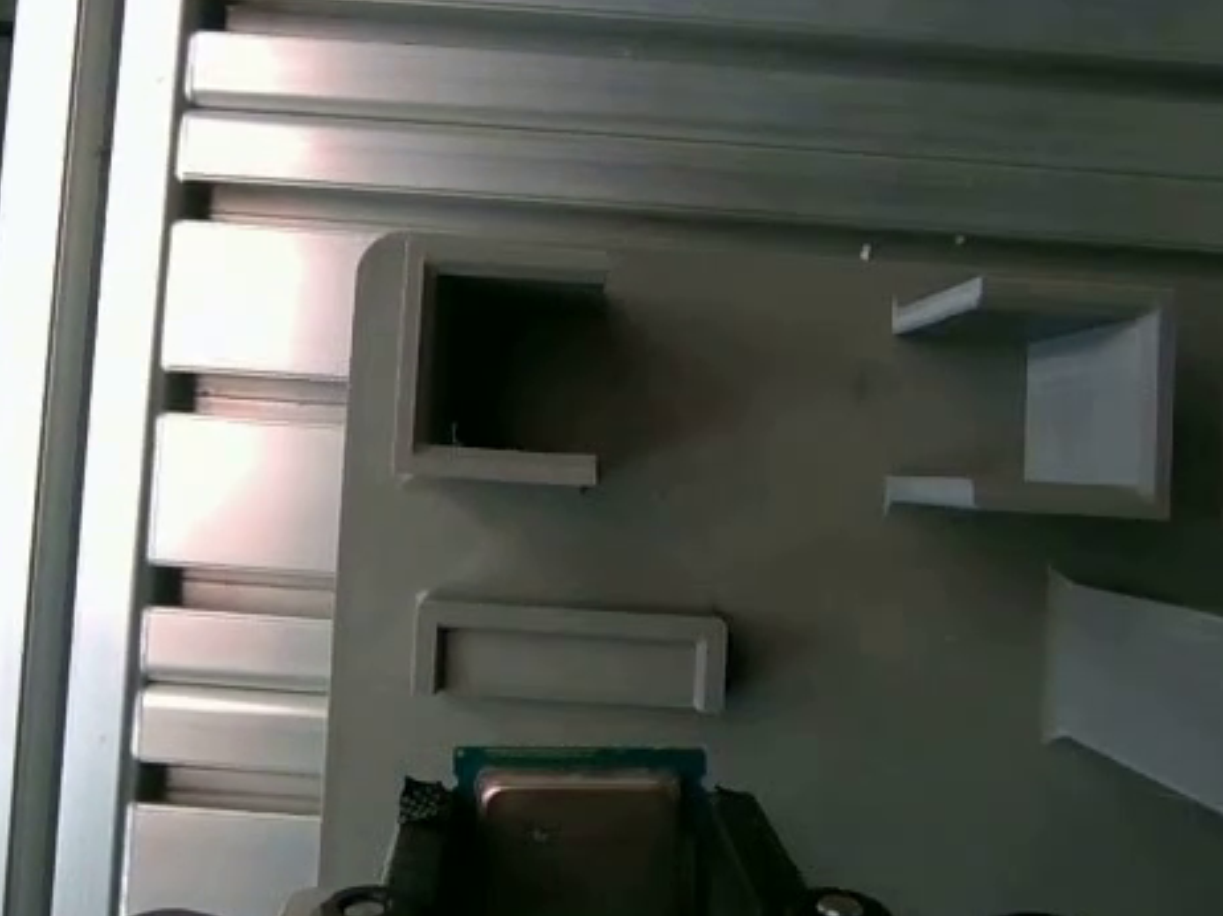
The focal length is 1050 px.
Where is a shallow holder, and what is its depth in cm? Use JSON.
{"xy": [1094, 340], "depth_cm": 18.4}
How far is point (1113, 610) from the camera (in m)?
0.19
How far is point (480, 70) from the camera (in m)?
0.22
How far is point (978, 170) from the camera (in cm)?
21.7
